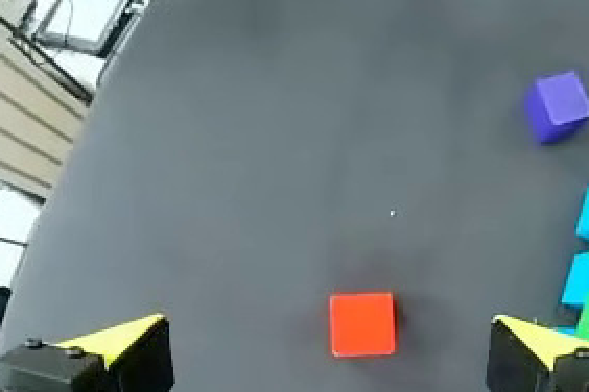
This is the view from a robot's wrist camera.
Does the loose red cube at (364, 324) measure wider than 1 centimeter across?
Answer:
Yep.
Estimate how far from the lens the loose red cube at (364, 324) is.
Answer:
20.0 centimeters.
